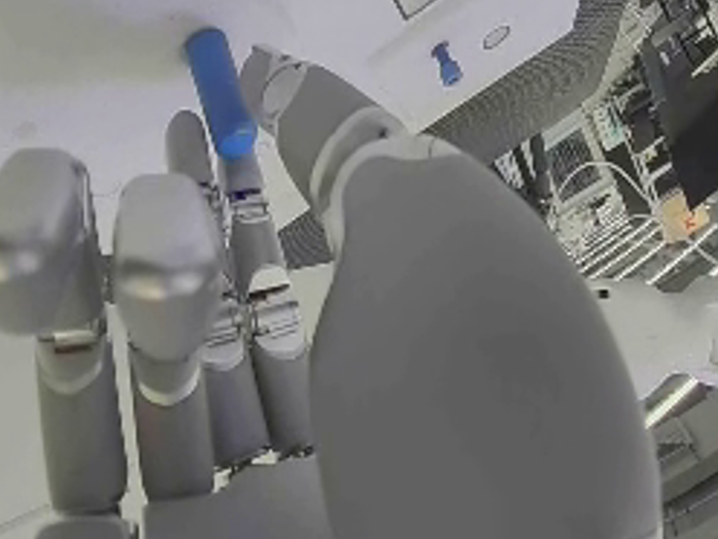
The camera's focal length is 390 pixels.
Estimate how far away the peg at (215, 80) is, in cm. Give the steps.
Real size ≈ 4.7 cm
Edge pixels: (199, 30), (242, 159)
Apparent size = √((242 - 199)² + (159 - 30)²) = 136 px
Distance from the camera = focal length × real size / apparent size = 390 × 4.7 / 136 = 13.5 cm
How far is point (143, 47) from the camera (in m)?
0.136
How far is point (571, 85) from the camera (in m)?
0.469
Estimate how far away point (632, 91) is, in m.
2.496
